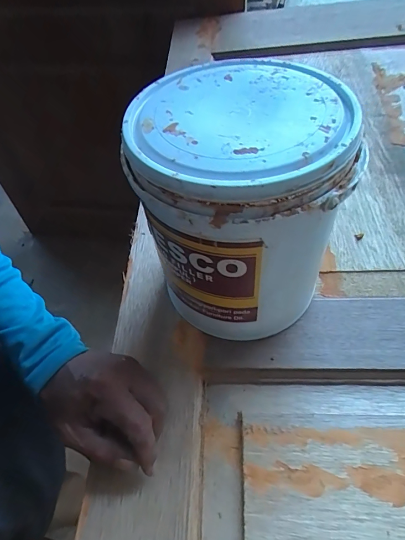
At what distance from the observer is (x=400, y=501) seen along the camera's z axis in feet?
0.960

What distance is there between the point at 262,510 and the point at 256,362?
12.7cm

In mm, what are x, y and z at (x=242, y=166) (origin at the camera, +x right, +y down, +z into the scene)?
(25, -65, 224)

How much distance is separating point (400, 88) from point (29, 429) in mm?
812

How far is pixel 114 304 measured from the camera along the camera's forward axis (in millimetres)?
1764

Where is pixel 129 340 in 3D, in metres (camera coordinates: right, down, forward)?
(-0.082, 0.079, 0.397)

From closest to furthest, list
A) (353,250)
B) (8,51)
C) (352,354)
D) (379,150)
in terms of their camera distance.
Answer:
(352,354)
(353,250)
(379,150)
(8,51)

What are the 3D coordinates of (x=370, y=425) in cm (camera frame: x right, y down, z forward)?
(15.6, 14.4, 32.9)

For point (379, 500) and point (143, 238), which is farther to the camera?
point (143, 238)

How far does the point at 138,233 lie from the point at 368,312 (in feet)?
0.995

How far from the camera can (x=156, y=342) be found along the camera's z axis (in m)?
0.390

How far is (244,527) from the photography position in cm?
29.0

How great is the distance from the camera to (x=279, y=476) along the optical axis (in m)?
0.310

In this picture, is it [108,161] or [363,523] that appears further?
[108,161]

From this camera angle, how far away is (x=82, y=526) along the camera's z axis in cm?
29.8

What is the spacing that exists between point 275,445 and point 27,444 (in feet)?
0.963

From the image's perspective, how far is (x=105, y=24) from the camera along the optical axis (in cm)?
88.8

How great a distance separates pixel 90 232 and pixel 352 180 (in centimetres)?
149.1

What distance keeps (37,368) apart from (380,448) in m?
0.318

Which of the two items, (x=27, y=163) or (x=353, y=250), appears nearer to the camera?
(x=353, y=250)

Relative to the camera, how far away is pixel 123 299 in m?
0.425

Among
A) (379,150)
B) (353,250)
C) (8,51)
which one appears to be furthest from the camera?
(8,51)

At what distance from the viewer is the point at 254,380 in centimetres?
36.8
